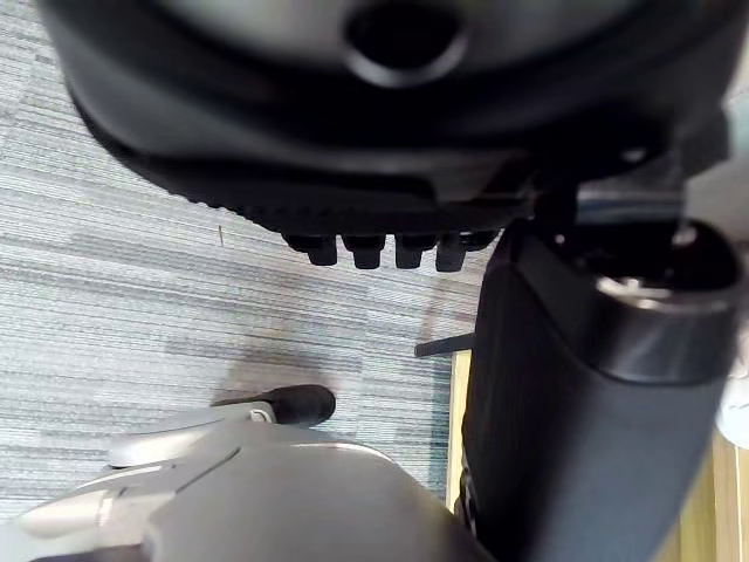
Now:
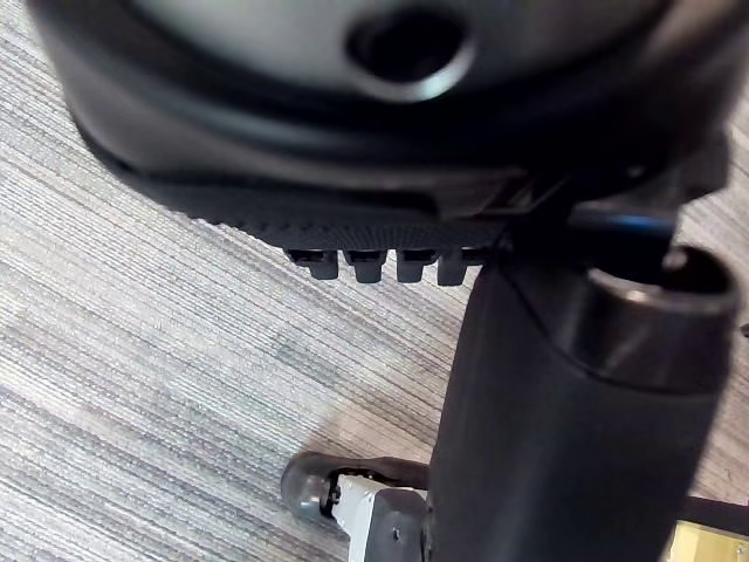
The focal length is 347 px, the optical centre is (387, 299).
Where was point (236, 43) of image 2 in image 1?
moved
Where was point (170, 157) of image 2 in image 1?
on the gripper
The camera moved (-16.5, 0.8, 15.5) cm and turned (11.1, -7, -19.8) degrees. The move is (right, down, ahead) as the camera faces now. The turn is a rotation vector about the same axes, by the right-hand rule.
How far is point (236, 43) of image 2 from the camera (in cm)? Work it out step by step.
Same point in image 1: it moved, so can't triangulate
Estimated depth ≈ 3.9 cm
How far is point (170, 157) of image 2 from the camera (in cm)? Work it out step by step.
Same point in image 1: it moves with the camera, so can't triangulate
Estimated depth ≈ 4.9 cm
